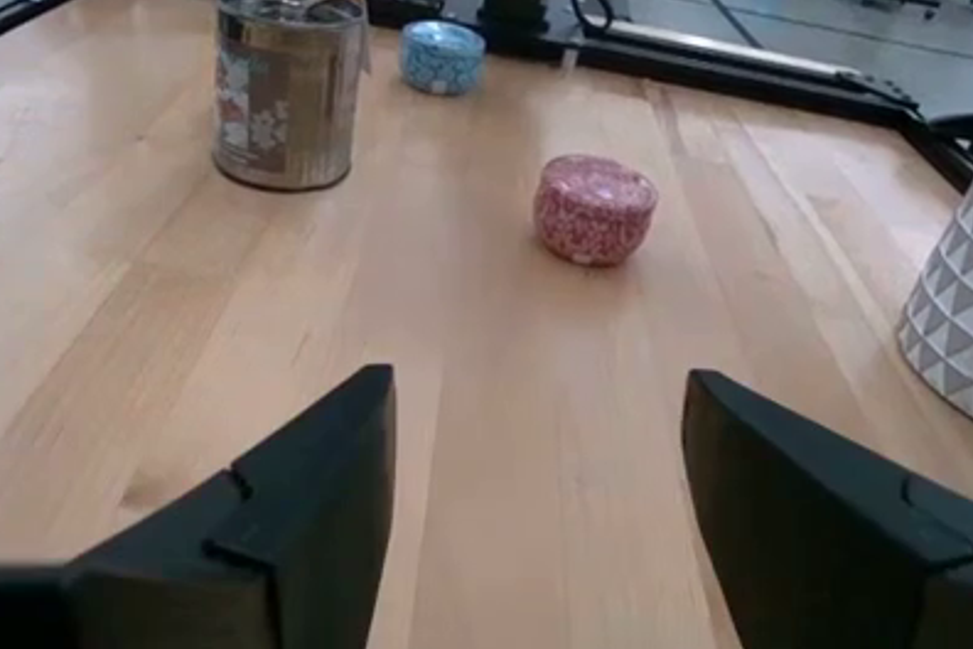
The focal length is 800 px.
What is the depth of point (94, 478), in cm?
25.4
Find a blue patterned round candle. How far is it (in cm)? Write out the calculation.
Pixel: (441, 47)
Opposite edges: (402, 53), (480, 63)
Size in pixels = √((480 − 402)² + (63 − 53)²) = 79 px
Physical size ≈ 5.7 cm
Distance = focal length × physical size / size in pixels = 800 × 5.7 / 79 = 57.7 cm
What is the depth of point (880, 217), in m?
0.55
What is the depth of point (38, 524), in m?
0.24
